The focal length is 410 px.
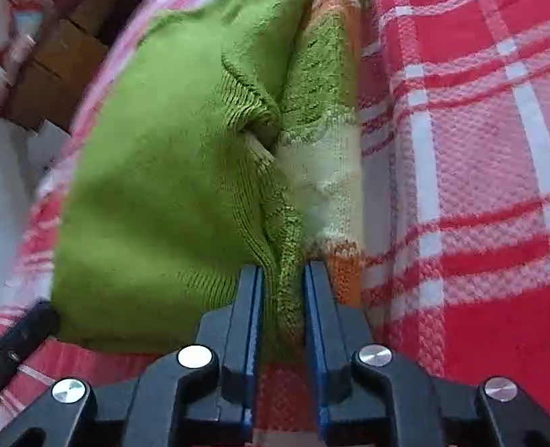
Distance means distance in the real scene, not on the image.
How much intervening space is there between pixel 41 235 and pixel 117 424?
1.506 ft

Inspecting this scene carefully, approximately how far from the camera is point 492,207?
0.111 metres

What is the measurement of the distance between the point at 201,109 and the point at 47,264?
1.094 feet

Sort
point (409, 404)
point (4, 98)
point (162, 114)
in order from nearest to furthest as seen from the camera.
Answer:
1. point (409, 404)
2. point (162, 114)
3. point (4, 98)

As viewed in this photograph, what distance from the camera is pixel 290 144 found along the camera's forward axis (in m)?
0.144

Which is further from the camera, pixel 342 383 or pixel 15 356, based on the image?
pixel 15 356

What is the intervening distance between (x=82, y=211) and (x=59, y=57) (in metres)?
1.648

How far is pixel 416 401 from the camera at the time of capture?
0.223 ft

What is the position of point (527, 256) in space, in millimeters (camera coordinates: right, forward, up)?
(69, 98, -11)

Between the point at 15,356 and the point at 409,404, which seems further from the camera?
the point at 15,356

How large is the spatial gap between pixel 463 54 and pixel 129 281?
0.527 ft

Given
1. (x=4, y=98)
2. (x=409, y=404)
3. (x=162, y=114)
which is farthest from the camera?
(x=4, y=98)

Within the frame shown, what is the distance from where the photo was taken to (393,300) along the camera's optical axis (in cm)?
12.2

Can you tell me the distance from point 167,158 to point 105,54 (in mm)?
1798

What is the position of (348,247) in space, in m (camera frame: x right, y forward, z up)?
(0.022, 0.123, -0.008)

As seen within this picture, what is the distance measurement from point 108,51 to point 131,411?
6.290 ft

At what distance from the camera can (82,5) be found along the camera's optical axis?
1571 millimetres

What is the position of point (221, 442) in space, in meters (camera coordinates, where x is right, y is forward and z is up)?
(-0.010, 0.073, -0.044)

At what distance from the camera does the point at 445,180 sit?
0.414 feet

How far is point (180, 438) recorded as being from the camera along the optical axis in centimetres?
6.5

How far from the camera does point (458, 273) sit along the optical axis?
11.1cm

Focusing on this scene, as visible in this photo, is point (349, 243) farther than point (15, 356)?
No

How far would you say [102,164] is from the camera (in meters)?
0.192
